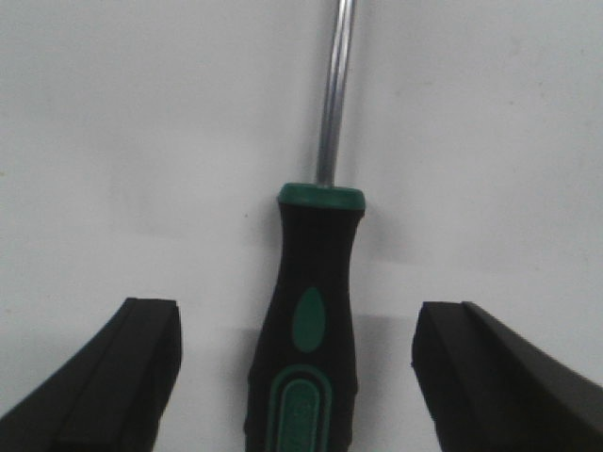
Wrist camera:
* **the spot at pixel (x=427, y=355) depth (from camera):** 10.9 centimeters
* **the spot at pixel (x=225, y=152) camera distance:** 15.0 centimeters
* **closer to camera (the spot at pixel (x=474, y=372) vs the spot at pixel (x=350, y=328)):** the spot at pixel (x=474, y=372)
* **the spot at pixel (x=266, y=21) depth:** 14.9 centimeters
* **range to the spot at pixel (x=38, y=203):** 15.0 centimeters
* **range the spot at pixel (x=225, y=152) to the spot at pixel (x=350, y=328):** 6.7 centimeters
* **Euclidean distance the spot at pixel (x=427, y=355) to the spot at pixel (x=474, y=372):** 1.9 centimeters
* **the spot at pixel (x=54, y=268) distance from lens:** 15.2 centimeters
